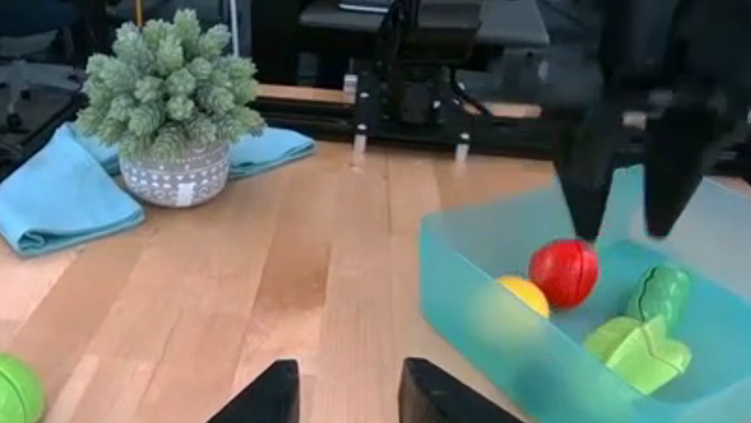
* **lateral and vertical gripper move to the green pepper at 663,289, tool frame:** Right by 24.2 cm, then down by 8.9 cm.
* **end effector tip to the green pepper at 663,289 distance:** 38.4 cm.
